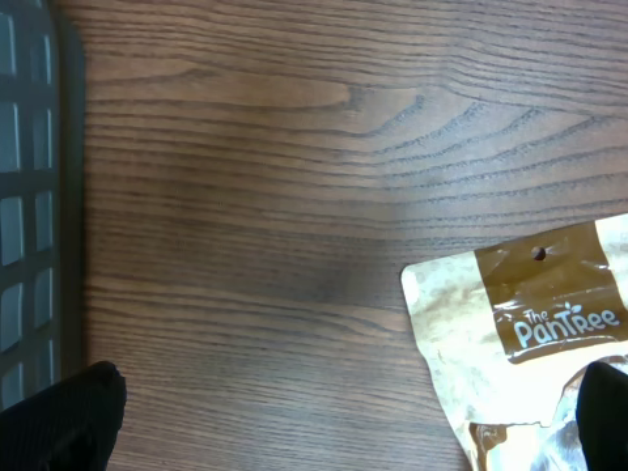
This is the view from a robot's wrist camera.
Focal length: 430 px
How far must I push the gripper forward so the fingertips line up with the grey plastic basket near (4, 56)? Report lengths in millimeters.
I'd say 97 mm.
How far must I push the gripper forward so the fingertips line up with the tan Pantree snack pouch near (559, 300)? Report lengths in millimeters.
I'd say 137 mm.
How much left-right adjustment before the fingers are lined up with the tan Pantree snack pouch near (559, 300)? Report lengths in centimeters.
It's 12.7 cm to the right.
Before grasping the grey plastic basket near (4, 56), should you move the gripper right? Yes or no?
no
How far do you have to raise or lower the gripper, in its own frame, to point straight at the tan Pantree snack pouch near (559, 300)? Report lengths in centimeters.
Move the gripper 7.1 cm down.
